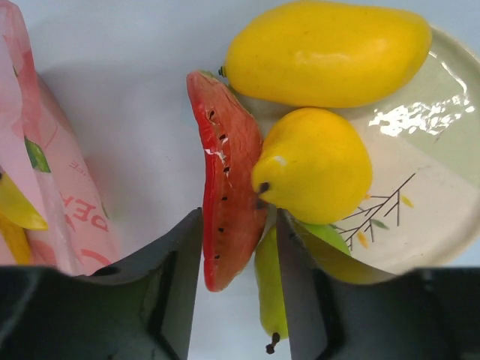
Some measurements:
Does the TCP fall short of the glossy yellow fruit at pixel (x=322, y=54) after 5 centimeters along its heading? Reply YES or NO.
YES.
Determine if the end effector, advanced 5.2 centimeters along its pointing direction, would still be short of the pink bag at pixel (x=40, y=155). Reply YES or NO.
NO.
What side-to-side motion aligns the claw with the glossy yellow fruit at pixel (x=322, y=54), in cm? Use signs: + is right.
+4.6
so is the pink bag at pixel (x=40, y=155) left of the tool tip or what
Reply YES or NO.
YES.
